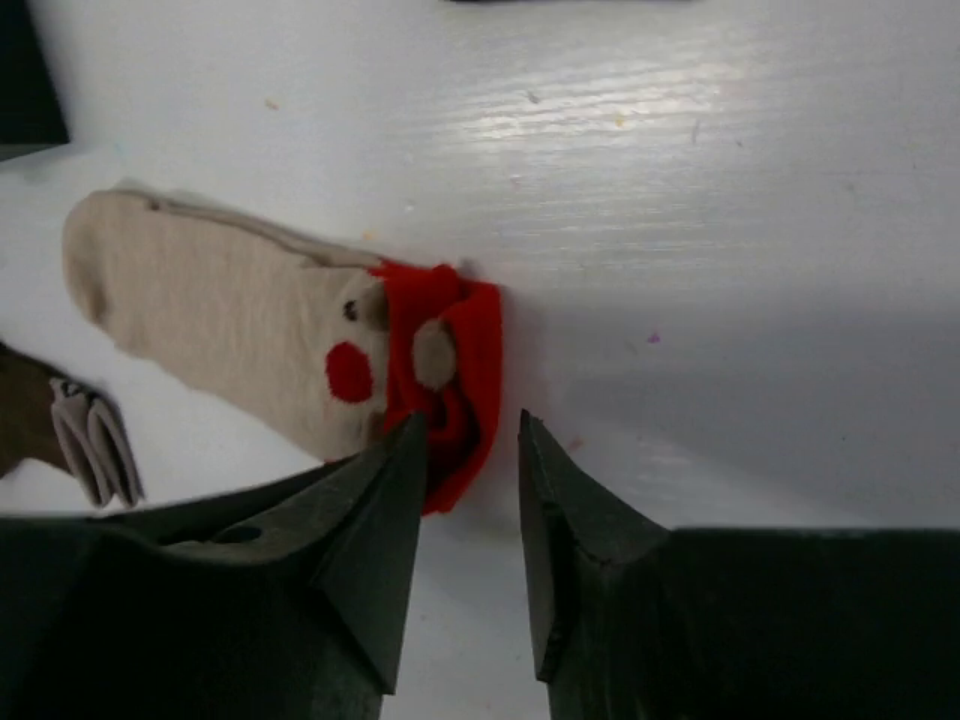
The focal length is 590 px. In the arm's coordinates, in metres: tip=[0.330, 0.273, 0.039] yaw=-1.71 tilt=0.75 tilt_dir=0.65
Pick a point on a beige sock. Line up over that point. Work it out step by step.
Beige sock: pixel (245, 308)
Spot straight below the gripper: (533, 387)
Error right in the picture ≈ -0.117 m
Error up in the picture ≈ 0.009 m
Picture right, in the arm's axes = (cos(yaw), sin(yaw)) = (cos(-1.71), sin(-1.71)) = (-0.139, -0.990)
Picture up, in the arm's axes = (-sin(yaw), cos(yaw)) = (0.990, -0.139)
Move = error right · picture right + error up · picture up = -0.117 · (-0.139, -0.990) + 0.009 · (0.990, -0.139) = (0.025, 0.115) m
New position = tip + move = (0.330, 0.273) + (0.025, 0.115) = (0.355, 0.388) m
Distance to move = √(0.025² + 0.115²) = 0.118 m
Lined up before the move (within 0.02 m)? 0.118 ≥ 0.02, so no
